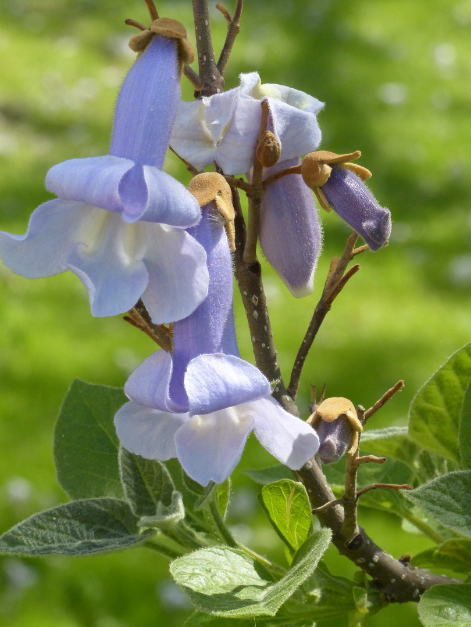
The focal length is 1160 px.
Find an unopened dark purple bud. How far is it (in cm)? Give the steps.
Position in the image: (357, 206)
Edge pixels: (331, 172), (385, 242)
Size in the image = sqrt((385 - 331)^2 + (242 - 172)^2) = 88 px
Real size: about 1.8 cm
Distance from the camera = focal length * real size / size in the image = 1160 * 1.8 / 88 = 23.7 cm
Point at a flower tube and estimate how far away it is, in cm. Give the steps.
Position in the image: (208, 387)
Edge pixels: (213, 480), (215, 174)
Size in the image = sqrt((215 - 213)^2 + (480 - 174)^2) = 306 px
Real size: about 6.0 cm
Distance from the camera = focal length * real size / size in the image = 1160 * 6.0 / 306 = 22.7 cm
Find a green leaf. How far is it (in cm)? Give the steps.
Position in the image: (243, 579)
Edge pixels: (179, 584), (314, 568)
Size in the image = sqrt((314 - 179)^2 + (584 - 568)^2) = 136 px
Real size: about 2.7 cm
Distance from the camera = focal length * real size / size in the image = 1160 * 2.7 / 136 = 23.0 cm
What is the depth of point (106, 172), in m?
0.21
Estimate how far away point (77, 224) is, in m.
0.23
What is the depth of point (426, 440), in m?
0.29
